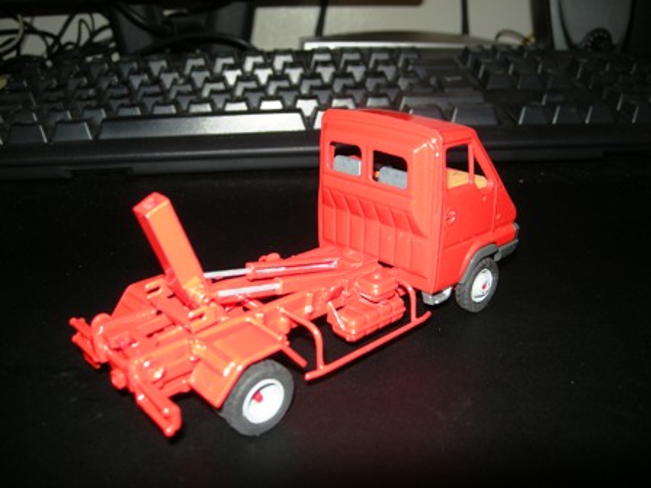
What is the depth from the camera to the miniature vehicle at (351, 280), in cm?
16.4
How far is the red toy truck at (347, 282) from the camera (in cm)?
16.4
